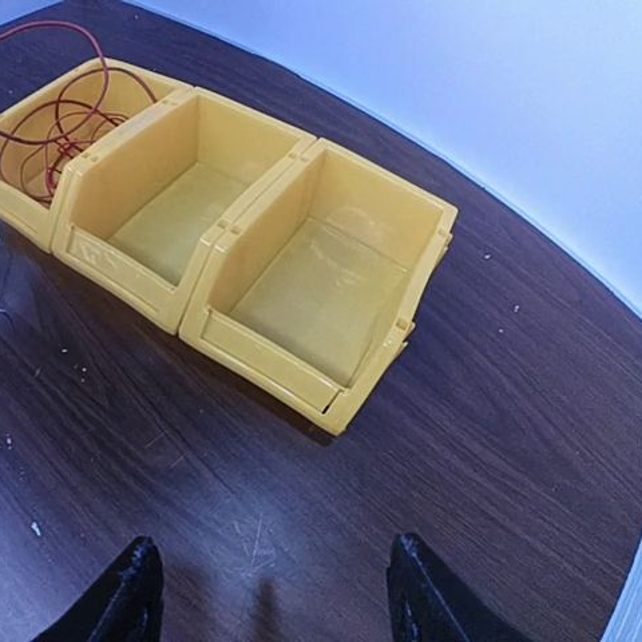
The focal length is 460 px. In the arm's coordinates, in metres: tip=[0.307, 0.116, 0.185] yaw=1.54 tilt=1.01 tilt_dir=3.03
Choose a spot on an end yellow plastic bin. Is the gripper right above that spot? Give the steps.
End yellow plastic bin: at (310, 286)
Spot straight below the gripper: (236, 575)
Error right in the image: about 0.053 m
Error up in the image: about 0.208 m
Image right, in the arm's axes = (cos(yaw), sin(yaw)) = (cos(1.54), sin(1.54)) = (0.031, 1.000)
Image up, in the arm's axes = (-sin(yaw), cos(yaw)) = (-1.000, 0.031)
Move = error right * image right + error up * image up = 0.053 * (0.031, 1.000) + 0.208 * (-1.000, 0.031) = (-0.206, 0.059) m
New position = tip + move = (0.307, 0.116) + (-0.206, 0.059) = (0.101, 0.175) m
Distance to move = sqrt((-0.206)^2 + 0.059^2) = 0.214 m
Lined up (within 0.02 m)? 0.214 >= 0.02, so no
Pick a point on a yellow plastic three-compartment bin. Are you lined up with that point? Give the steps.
Yellow plastic three-compartment bin: at (260, 224)
Spot straight below the gripper: (236, 575)
Error right in the image: about 0.006 m
Error up in the image: about 0.201 m
Image right, in the arm's axes = (cos(yaw), sin(yaw)) = (cos(1.54), sin(1.54)) = (0.031, 1.000)
Image up, in the arm's axes = (-sin(yaw), cos(yaw)) = (-1.000, 0.031)
Move = error right * image right + error up * image up = 0.006 * (0.031, 1.000) + 0.201 * (-1.000, 0.031) = (-0.201, 0.012) m
New position = tip + move = (0.307, 0.116) + (-0.201, 0.012) = (0.106, 0.128) m
Distance to move = sqrt((-0.201)^2 + 0.012^2) = 0.201 m
Lined up (within 0.02 m)? 0.201 >= 0.02, so no
